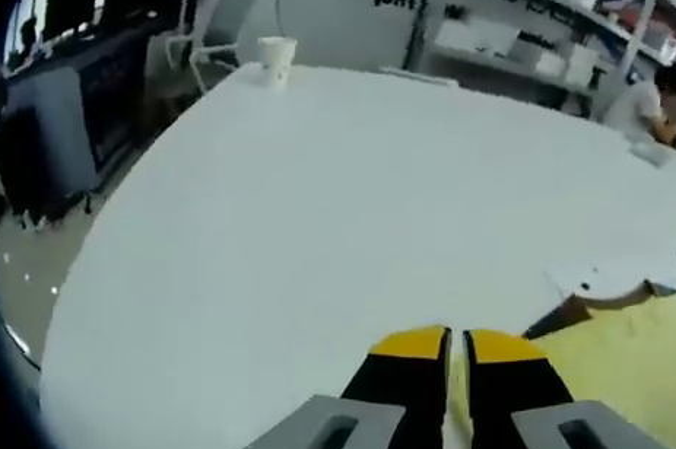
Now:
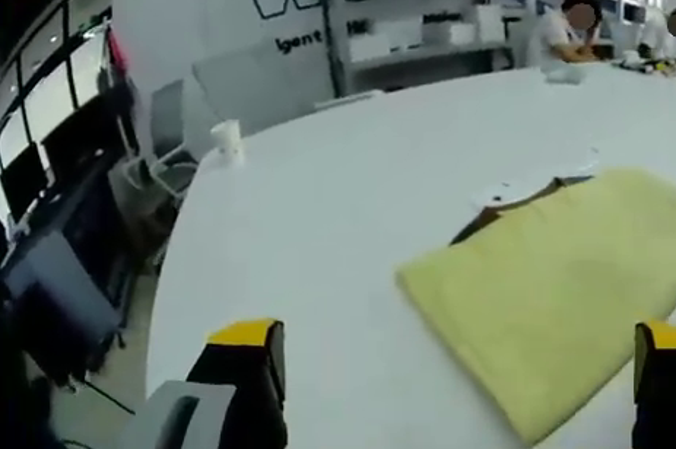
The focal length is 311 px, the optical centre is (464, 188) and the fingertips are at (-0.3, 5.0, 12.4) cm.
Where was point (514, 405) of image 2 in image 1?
out of view
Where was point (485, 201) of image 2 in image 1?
[572, 286]
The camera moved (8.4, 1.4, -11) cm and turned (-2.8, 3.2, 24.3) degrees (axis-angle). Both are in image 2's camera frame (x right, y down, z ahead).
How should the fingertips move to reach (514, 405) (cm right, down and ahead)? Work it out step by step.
Match in image 1: out of view, so can't triangulate
Estimated depth ~ 16.7 cm
Right of the camera ~ 3.4 cm
Down from the camera ~ 14.4 cm
Offset = (right, down, depth) - fingertips = (3.4, 14.4, 16.7) - (-0.3, 5.0, 12.4) = (3.7, 9.4, 4.3) cm
Between the fingers? no
